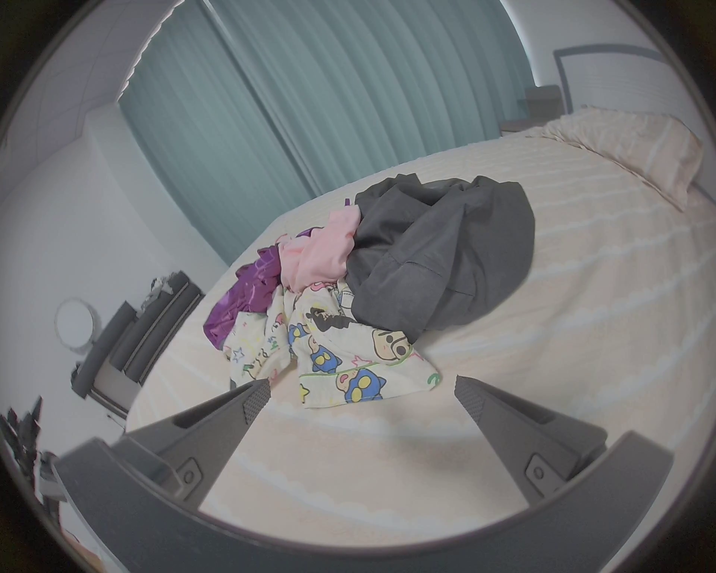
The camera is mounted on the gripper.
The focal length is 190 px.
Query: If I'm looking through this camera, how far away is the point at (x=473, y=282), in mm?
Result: 131 mm.
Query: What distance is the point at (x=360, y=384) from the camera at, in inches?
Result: 7.1 in.
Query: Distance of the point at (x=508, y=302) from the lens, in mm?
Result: 171 mm.
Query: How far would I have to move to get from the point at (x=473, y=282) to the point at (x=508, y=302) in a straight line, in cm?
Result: 8.6 cm.
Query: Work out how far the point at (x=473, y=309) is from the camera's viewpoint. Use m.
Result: 0.147 m.
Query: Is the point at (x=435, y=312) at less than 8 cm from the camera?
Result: No.
